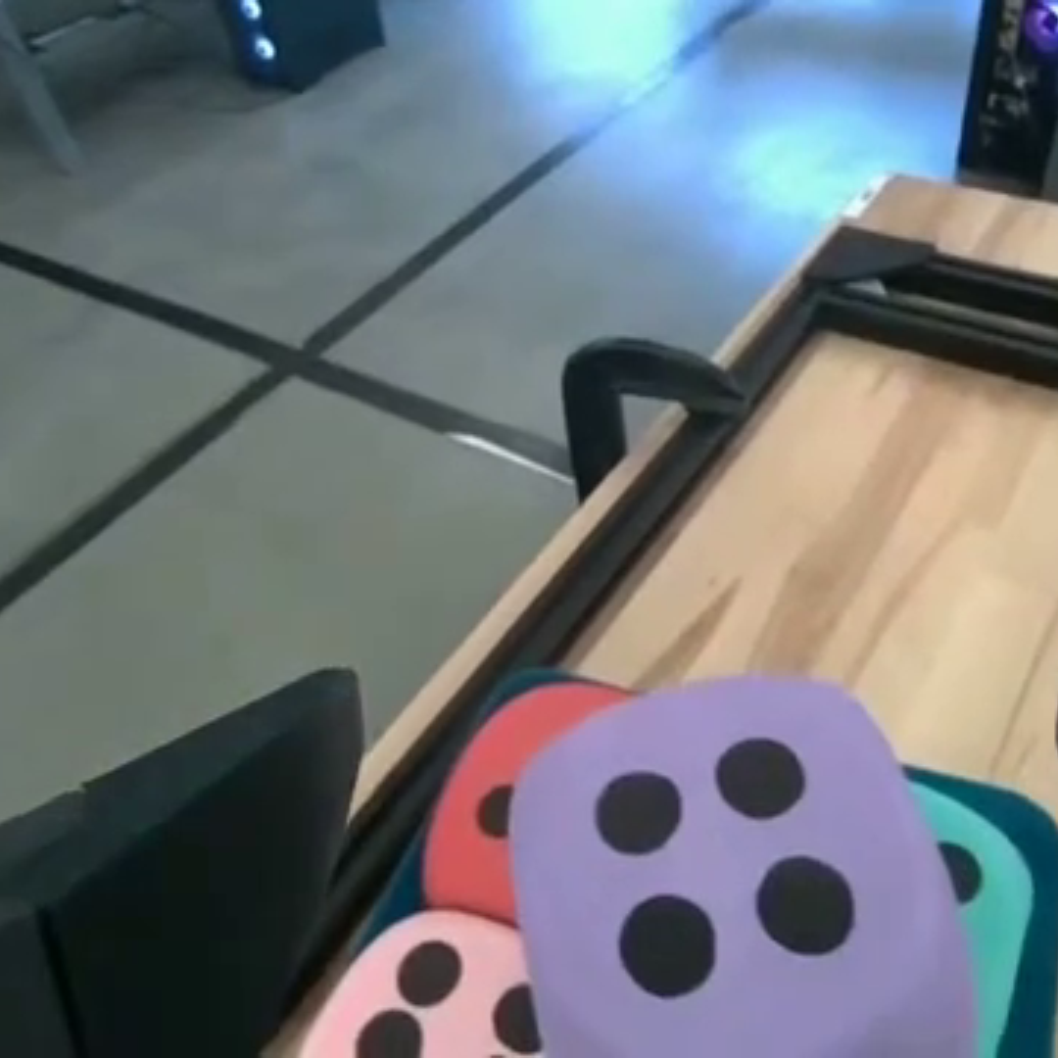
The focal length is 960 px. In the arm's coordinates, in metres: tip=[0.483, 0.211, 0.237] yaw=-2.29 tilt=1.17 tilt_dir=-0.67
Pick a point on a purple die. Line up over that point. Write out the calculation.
Purple die: at (733, 883)
Going straight down, the gripper lands at: (748, 981)
Offset right in the picture ≈ -0.001 m
Offset up in the picture ≈ 0.016 m
Picture right, in the arm's axes = (cos(yaw), sin(yaw)) = (cos(-2.29), sin(-2.29)) = (-0.659, -0.752)
Picture up, in the arm's axes = (-sin(yaw), cos(yaw)) = (0.752, -0.659)
Move = offset right × picture right + offset up × picture up = -0.001 × (-0.659, -0.752) + 0.016 × (0.752, -0.659) = (0.013, -0.010) m
Goal = tip + move = (0.483, 0.211) + (0.013, -0.010) = (0.496, 0.201) m
Distance to move = √(0.013² + (-0.010)²) = 0.016 m
Lined up to begin with (within 0.02 m)? 0.016 < 0.02, so yes
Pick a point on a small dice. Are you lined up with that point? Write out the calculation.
Small dice: at (465, 841)
Going straight down, the gripper lands at: (748, 981)
Offset right in the picture ≈ -0.077 m
Offset up in the picture ≈ 0.071 m
Picture right, in the arm's axes = (cos(yaw), sin(yaw)) = (cos(-2.29), sin(-2.29)) = (-0.659, -0.752)
Picture up, in the arm's axes = (-sin(yaw), cos(yaw)) = (0.752, -0.659)
Move = offset right × picture right + offset up × picture up = -0.077 × (-0.659, -0.752) + 0.071 × (0.752, -0.659) = (0.104, 0.011) m
Goal = tip + move = (0.483, 0.211) + (0.104, 0.011) = (0.587, 0.222) m
Distance to move = √(0.104² + 0.011²) = 0.105 m
Lined up (within 0.02 m)? 0.105 ≥ 0.02, so no
